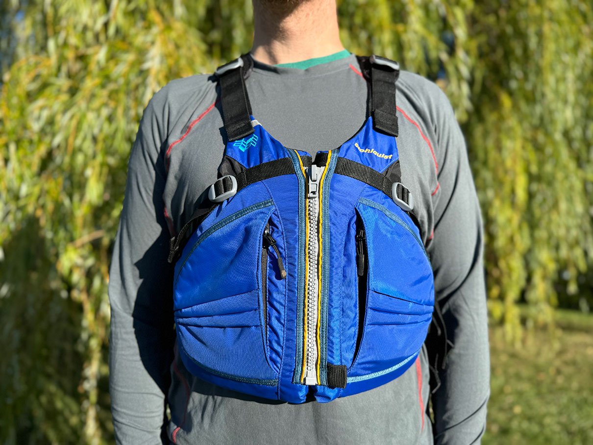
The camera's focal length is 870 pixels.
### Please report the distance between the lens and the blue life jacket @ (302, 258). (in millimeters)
1183

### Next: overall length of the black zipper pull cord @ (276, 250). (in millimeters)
75

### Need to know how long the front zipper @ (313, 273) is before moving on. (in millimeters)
298

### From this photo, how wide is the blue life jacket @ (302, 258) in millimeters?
363

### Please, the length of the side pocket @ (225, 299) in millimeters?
226

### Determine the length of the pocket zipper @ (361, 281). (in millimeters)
213

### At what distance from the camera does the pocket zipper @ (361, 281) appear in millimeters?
1214

